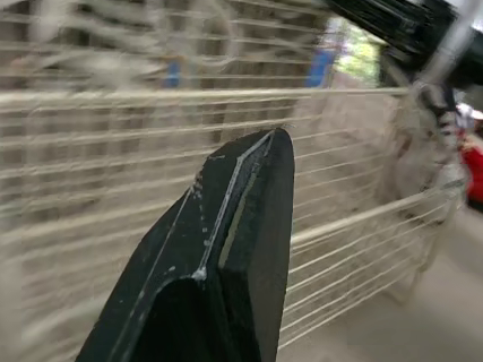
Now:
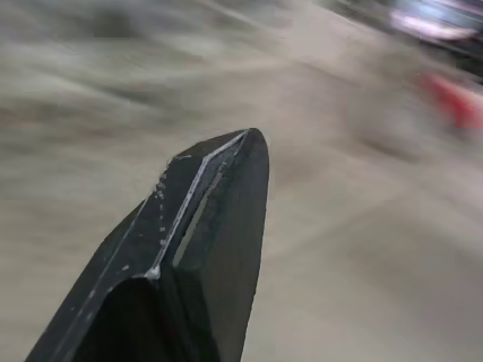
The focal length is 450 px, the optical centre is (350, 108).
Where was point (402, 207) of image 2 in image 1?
[435, 275]
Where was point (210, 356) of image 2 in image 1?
on the gripper
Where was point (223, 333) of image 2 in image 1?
on the gripper
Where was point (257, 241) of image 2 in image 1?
on the gripper
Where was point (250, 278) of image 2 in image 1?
on the gripper
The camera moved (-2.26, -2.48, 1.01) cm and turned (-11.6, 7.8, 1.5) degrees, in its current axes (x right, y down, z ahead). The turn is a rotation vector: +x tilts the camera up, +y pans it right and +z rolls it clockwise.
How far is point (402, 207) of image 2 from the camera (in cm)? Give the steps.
Same point in image 1: (435, 275)
Lens distortion: small
With the camera's turn undone = (435, 275) rotated by (11.6, -7.8, -1.5) degrees = (373, 174)
Disparity in y = 174 - 207 = -33 px
Pixels from centre = 174 - 108 = 66 px
Depth = (focal length · move down - pixels from centre · move ahead) / disparity = (450 · (-2.48) - 66 · 1.01) / (-33) = (-1116 - 66.66) / (-33) = -1182.66 / (-33) = 35.8 cm
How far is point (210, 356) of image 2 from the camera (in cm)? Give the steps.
Same point in image 1: it moves with the camera, so can't triangulate
Estimated depth ≈ 6.2 cm
